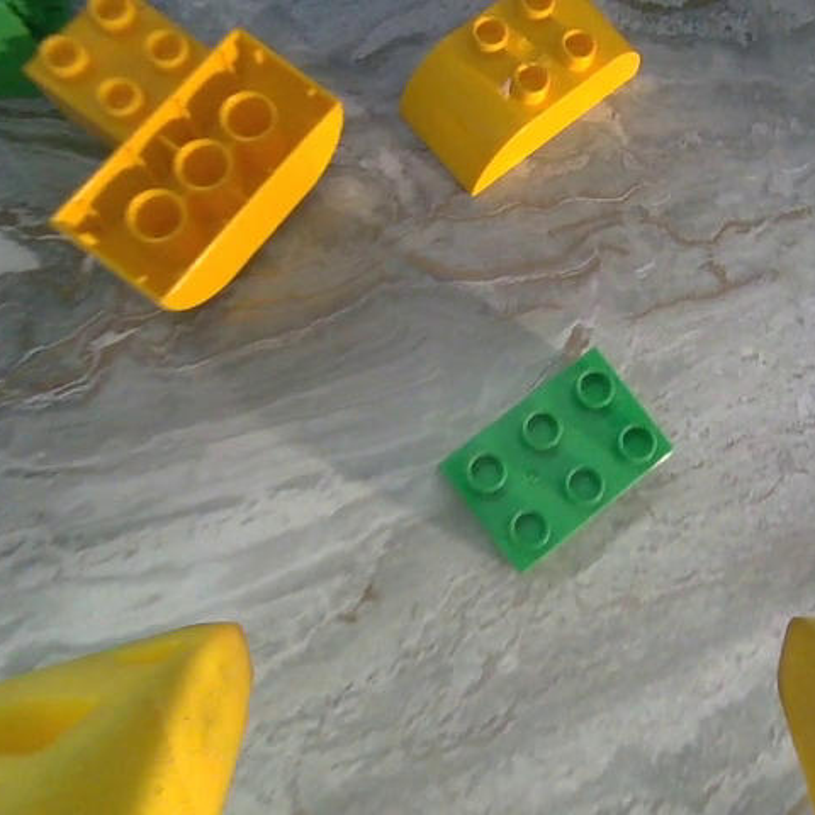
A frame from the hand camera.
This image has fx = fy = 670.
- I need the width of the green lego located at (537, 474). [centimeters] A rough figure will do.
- 3 cm
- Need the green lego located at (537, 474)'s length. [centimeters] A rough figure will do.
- 5 cm
